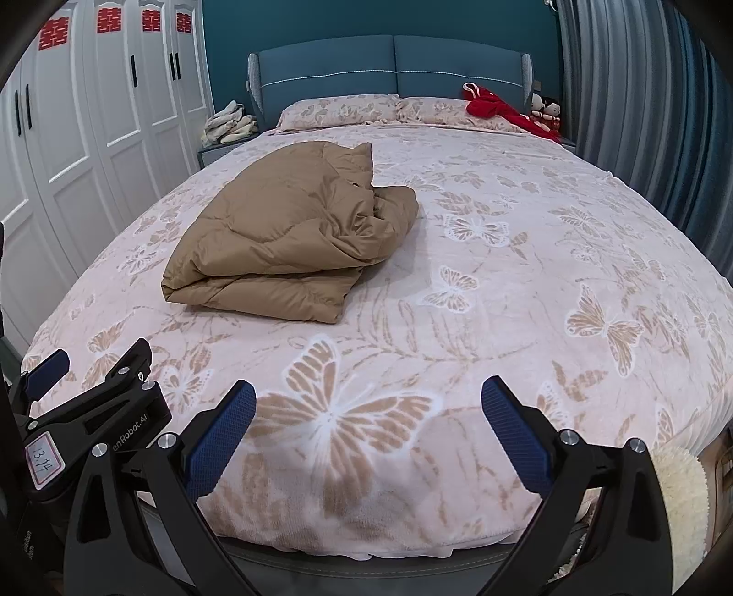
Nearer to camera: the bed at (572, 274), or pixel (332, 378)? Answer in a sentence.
In this photo, of the bed at (572, 274) and pixel (332, 378), the one closer to the camera is pixel (332, 378).
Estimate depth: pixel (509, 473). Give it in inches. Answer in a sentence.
Pixel (509, 473) lies at roughly 6.1 inches from the camera.
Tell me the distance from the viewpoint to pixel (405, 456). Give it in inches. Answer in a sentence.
The distance from the camera to pixel (405, 456) comes out to 6.9 inches.
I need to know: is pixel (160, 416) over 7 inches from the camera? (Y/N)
N
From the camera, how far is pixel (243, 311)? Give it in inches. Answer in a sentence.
In this image, the depth of pixel (243, 311) is roughly 11.0 inches.
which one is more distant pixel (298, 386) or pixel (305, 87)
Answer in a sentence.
Between pixel (298, 386) and pixel (305, 87), the greater distance from the camera belongs to pixel (305, 87).
